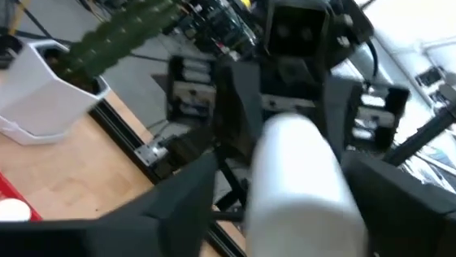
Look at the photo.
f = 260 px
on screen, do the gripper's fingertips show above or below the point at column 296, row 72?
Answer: below
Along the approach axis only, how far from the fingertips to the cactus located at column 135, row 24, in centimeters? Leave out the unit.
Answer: 36.0
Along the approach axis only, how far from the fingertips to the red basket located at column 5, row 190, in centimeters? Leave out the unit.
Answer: 17.3
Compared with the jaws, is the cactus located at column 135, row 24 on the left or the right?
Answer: left
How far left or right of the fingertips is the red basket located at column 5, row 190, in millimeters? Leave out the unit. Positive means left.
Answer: +319
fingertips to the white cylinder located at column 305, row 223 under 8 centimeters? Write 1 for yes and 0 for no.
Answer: 1
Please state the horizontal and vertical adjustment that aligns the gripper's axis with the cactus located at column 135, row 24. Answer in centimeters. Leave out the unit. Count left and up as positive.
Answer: +20.9, +4.5
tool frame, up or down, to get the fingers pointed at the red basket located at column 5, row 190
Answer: down
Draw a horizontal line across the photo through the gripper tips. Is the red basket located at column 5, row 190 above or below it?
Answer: below
